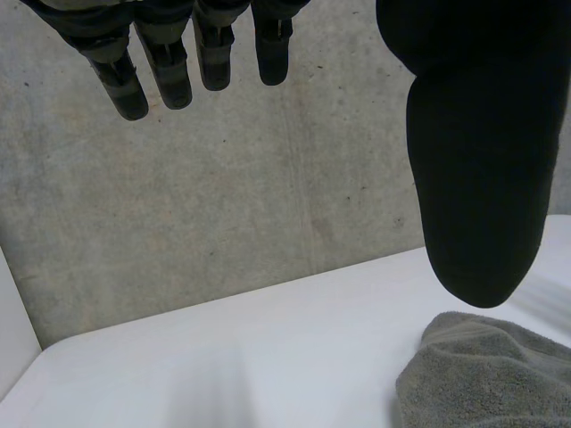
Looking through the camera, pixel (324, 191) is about 74.4cm away.
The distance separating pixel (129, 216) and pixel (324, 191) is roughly 39.2cm.
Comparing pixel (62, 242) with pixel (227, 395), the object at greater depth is pixel (62, 242).
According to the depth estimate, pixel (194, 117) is 65.8cm from the camera.
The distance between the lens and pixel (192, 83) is 64.3cm.
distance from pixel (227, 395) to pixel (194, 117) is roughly 47.8cm
